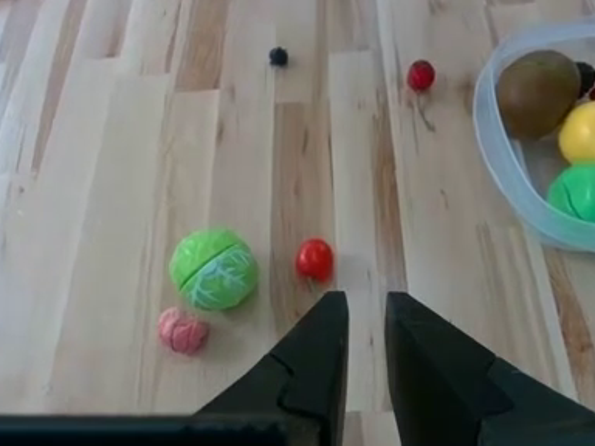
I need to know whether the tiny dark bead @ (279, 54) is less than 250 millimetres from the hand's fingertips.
No
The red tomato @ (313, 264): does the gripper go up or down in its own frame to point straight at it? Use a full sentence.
In the end effector's frame, the vertical direction toward the red tomato @ (313, 264) is down.
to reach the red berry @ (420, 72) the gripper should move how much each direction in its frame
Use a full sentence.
From the current fingertip position, the red berry @ (420, 72) is reached by moving 55 millimetres to the right, 40 millimetres up and 287 millimetres forward.
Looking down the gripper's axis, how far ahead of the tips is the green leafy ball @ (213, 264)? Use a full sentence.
Along the tool axis, the green leafy ball @ (213, 264) sits beyond the tool tip by 160 millimetres.
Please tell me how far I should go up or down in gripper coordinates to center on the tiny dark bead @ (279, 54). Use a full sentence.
The up/down move of the end effector in its own frame that lines it up with the tiny dark bead @ (279, 54) is 51 millimetres up.
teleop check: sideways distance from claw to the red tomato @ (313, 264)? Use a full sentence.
The left-right offset of the red tomato @ (313, 264) with respect to the end effector is 20 millimetres to the left.
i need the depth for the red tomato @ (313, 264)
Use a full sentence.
The depth of the red tomato @ (313, 264) is 300 millimetres.
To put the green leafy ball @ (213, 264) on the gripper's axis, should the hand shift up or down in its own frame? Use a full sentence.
In the gripper's own frame, the vertical direction toward the green leafy ball @ (213, 264) is down.
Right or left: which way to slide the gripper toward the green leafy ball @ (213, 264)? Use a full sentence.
Measured against the claw, the green leafy ball @ (213, 264) lies left.
